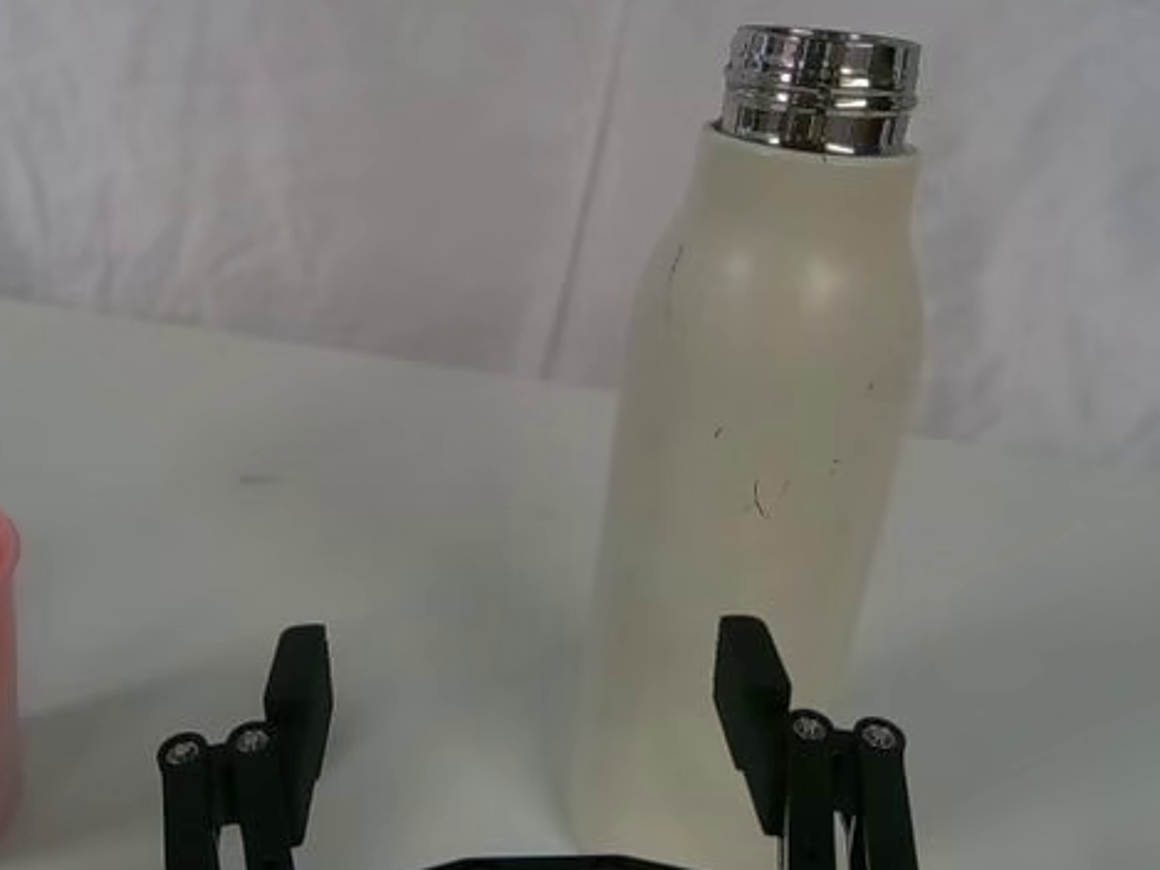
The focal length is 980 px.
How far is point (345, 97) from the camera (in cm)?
61.5
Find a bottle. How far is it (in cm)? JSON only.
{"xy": [777, 315], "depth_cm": 20.5}
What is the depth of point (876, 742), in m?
0.14
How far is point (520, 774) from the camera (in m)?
0.30
